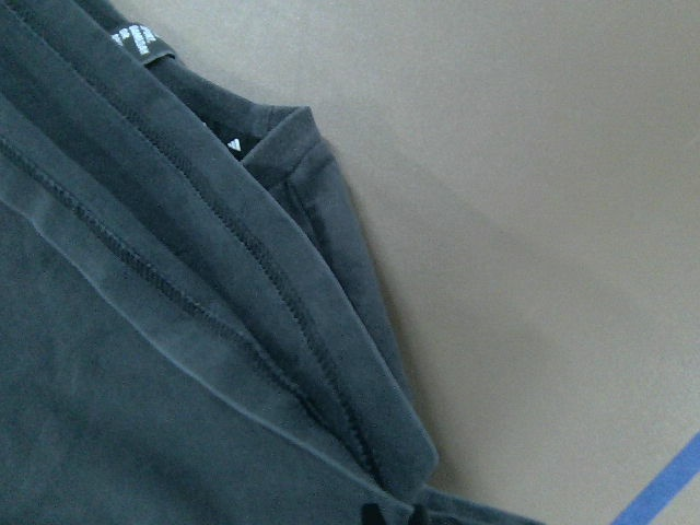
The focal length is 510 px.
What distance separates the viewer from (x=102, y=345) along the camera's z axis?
0.21m

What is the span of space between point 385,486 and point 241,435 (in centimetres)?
5.8

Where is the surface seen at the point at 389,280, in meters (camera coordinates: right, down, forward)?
(0.016, 0.008, 0.207)

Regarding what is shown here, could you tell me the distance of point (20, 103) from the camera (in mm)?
210

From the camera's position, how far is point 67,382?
8.43 inches

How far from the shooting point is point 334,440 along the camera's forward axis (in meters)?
0.19

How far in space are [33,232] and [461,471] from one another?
203mm

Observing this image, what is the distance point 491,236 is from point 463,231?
0.45 inches

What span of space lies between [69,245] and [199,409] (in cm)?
8.6

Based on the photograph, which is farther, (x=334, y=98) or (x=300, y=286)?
(x=334, y=98)

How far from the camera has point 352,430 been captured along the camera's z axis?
0.19 meters

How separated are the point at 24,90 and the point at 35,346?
0.355ft

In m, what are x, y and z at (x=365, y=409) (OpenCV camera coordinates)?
(0.005, 0.055, 0.185)

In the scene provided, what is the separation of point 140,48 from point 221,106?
1.72 inches

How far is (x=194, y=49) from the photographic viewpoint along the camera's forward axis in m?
0.22

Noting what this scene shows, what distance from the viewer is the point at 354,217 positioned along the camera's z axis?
0.21 meters

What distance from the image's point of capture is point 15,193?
21.0 centimetres

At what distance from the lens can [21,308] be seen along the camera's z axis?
0.22 m

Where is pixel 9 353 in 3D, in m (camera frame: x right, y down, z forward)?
(-0.147, 0.040, 0.216)

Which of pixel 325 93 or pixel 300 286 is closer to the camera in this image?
pixel 300 286
